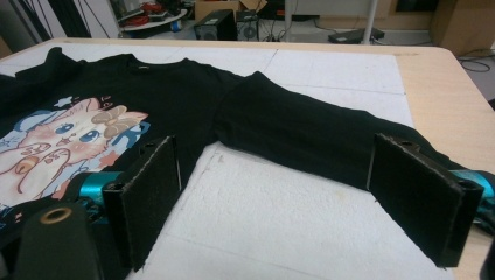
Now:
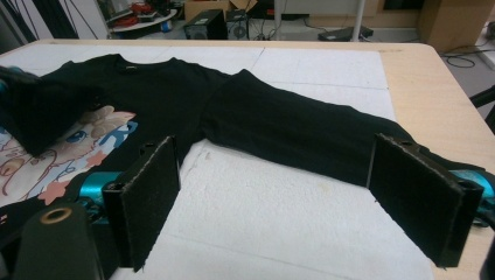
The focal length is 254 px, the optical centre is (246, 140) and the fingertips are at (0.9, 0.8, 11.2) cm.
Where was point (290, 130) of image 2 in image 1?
[305, 135]
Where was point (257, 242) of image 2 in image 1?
[272, 249]
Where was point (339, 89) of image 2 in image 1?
[354, 93]
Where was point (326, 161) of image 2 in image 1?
[342, 168]
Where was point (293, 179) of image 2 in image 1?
[308, 185]
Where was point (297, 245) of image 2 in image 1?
[313, 254]
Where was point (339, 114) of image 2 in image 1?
[354, 119]
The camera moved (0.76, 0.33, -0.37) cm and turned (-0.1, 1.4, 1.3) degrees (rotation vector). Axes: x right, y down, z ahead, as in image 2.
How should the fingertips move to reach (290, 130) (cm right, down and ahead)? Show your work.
In image 1: (305, 135)
Lens distortion: small
Without the rotation = (305, 135) rotated by (0.1, -1.4, -1.3) degrees = (298, 133)
Shift in x = 298 - 290 = 8 px, too small to triangulate
Depth by eye ≈ 27.2 cm
Right of the camera = (x - centre x) * depth / focal length = (290 - 246) * 27.2 / 254 = 4.7 cm
Down from the camera = (y - centre y) * depth / focal length = (130 - 140) * 27.2 / 254 = -1.1 cm
From the fingertips = (right, down, depth) - fingertips = (4.7, -1.1, 27.2) - (0.9, 0.8, 11.2) = (3.8, -1.9, 16.0) cm
Would the fingertips close on that exact spot? no
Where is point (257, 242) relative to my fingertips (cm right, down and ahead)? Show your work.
In image 1: (272, 249)
Lens distortion: small
Without the rotation = (272, 249) rotated by (0.1, -1.4, -1.3) degrees = (268, 248)
Shift in x = 268 - 257 = 11 px
Pixels from centre = 268 - 246 = 22 px
Depth = (focal length * move right - pixels from centre * move ahead) / shift = (254 * 0.76 - 22 * (-0.37)) / 11 = (193.04 - (-8.14)) / 11 = 201.18 / 11 = 18.3 cm
Right of the camera = (x - centre x) * depth / focal length = (257 - 246) * 18.3 / 254 = 0.8 cm
Down from the camera = (y - centre y) * depth / focal length = (242 - 140) * 18.3 / 254 = 7.3 cm
From the fingertips = (right, down, depth) - fingertips = (0.8, 7.3, 18.3) - (0.9, 0.8, 11.2) = (-0.1, 6.5, 7.1) cm
Would the fingertips close on that exact spot? no
